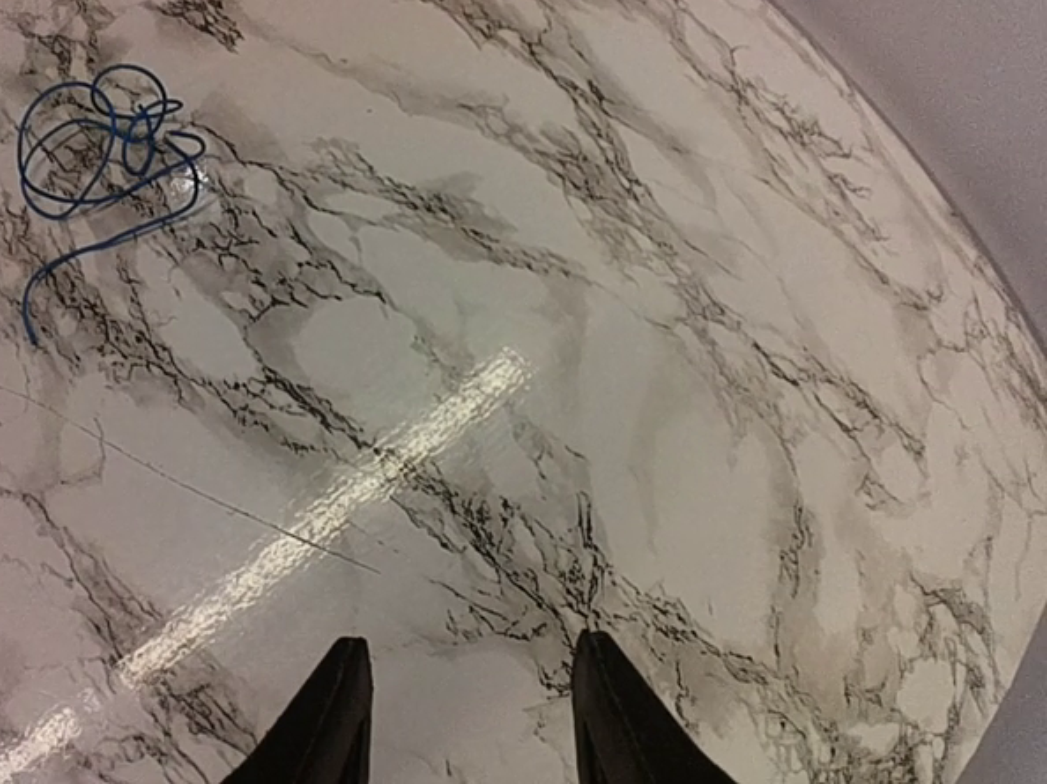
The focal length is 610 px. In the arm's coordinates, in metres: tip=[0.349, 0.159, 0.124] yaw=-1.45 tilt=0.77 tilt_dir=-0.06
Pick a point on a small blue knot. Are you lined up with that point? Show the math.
Small blue knot: at (96, 140)
Going straight down, the gripper lands at: (413, 599)
Error right in the image ≈ -0.151 m
Error up in the image ≈ 0.185 m
Image right, in the arm's axes = (cos(yaw), sin(yaw)) = (cos(-1.45), sin(-1.45)) = (0.121, -0.993)
Image up, in the arm's axes = (-sin(yaw), cos(yaw)) = (0.993, 0.121)
Move = error right × image right + error up × image up = -0.151 × (0.121, -0.993) + 0.185 × (0.993, 0.121) = (0.165, 0.172) m
New position = tip + move = (0.349, 0.159) + (0.165, 0.172) = (0.514, 0.331) m
Length of the move = √(0.165² + 0.172²) = 0.238 m
Lined up (within 0.02 m)? 0.238 ≥ 0.02, so no
